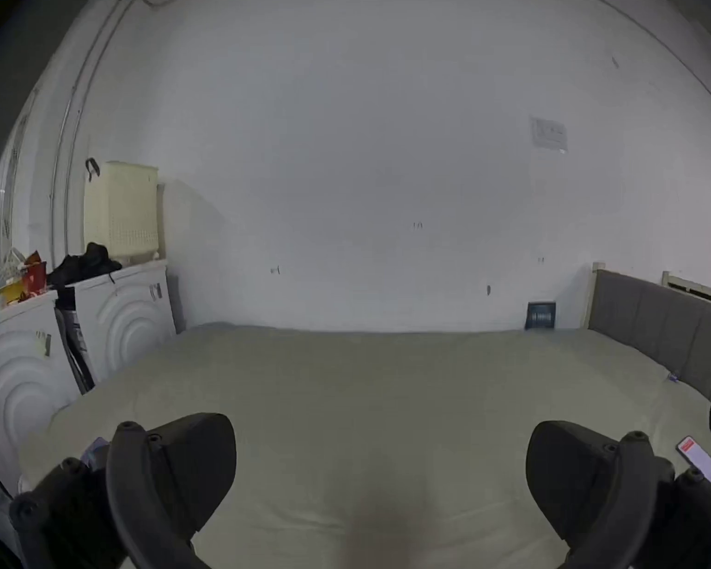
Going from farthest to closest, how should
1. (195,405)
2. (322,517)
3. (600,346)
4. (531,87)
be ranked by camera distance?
(531,87) → (600,346) → (195,405) → (322,517)

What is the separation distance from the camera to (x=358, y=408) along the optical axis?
23.11 inches

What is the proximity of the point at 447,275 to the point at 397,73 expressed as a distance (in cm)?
97.6

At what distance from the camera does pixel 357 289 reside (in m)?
1.148

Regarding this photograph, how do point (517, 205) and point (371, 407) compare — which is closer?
point (371, 407)

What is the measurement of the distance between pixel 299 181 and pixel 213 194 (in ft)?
1.522

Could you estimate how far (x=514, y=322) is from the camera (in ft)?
3.575

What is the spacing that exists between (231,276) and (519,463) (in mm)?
1318

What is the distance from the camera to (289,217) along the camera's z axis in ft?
3.697

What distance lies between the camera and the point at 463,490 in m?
0.325

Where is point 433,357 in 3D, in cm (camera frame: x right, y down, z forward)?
(26.3, 24.7, 83.7)

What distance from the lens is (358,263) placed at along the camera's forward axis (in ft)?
3.696

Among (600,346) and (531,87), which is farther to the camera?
(531,87)

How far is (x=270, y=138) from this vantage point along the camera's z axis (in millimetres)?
1070

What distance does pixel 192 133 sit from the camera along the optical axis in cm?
110.2

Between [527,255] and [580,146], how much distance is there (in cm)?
69.3

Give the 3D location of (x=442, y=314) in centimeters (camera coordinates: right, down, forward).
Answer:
(39.1, 13.3, 112.4)

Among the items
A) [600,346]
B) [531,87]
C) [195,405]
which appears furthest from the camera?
[531,87]

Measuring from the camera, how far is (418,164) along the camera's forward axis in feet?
3.345

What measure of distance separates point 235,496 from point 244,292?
100.5 cm

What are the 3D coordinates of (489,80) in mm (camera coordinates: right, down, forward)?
(603, -996, 889)

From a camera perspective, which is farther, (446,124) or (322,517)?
(446,124)

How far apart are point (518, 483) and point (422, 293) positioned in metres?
0.867
